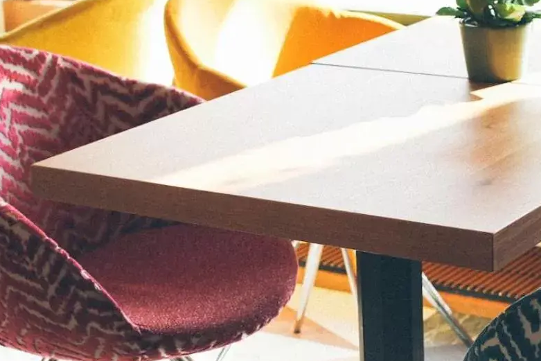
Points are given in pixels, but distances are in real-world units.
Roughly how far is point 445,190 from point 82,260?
97 cm

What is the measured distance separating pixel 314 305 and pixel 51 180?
1.72m

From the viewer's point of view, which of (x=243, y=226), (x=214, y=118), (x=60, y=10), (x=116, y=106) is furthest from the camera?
(x=60, y=10)

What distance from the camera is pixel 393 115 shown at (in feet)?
6.90

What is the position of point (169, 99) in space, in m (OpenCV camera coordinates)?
(-0.19, -0.15, 2.53)

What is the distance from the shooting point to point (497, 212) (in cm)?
160

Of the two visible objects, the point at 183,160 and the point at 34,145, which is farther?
the point at 34,145

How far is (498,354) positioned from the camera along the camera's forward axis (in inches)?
66.5

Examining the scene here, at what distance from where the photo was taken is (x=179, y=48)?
2.97 metres

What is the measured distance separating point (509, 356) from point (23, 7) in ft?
9.93

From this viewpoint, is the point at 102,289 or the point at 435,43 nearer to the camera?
the point at 102,289

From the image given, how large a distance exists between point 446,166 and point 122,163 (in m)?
0.46

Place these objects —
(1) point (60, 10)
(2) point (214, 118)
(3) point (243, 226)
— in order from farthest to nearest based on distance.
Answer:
(1) point (60, 10)
(2) point (214, 118)
(3) point (243, 226)

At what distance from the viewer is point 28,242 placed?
197 cm

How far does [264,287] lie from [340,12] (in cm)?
112

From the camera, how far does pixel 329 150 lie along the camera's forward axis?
6.27 ft

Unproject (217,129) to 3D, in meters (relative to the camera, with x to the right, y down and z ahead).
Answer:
(-0.08, -0.08, 2.07)

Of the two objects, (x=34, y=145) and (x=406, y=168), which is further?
(x=34, y=145)

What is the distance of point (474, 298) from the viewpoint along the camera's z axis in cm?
342

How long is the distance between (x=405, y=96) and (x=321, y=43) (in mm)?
1043

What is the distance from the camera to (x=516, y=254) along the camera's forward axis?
5.15 ft

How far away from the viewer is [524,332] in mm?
1644

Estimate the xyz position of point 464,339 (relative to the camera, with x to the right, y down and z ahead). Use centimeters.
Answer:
(46, 37, 317)
